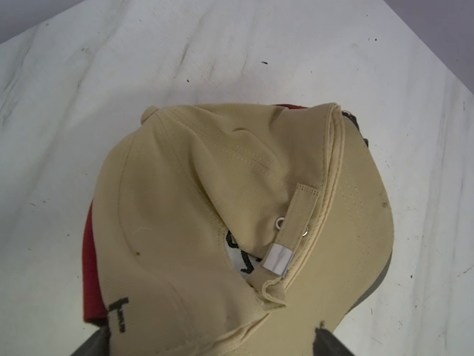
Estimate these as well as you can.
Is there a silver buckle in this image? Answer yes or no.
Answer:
Yes
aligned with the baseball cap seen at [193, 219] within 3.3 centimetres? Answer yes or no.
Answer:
Yes
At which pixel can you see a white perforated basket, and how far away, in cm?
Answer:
This image doesn't seem to have a white perforated basket in it.
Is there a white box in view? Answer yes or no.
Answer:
No
